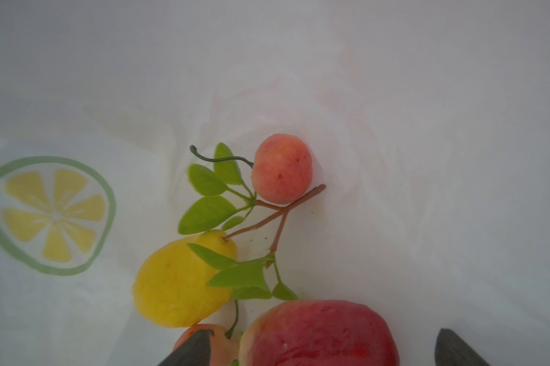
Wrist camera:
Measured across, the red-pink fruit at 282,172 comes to 0.035 meters.
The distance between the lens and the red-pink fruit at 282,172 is 0.141 meters.
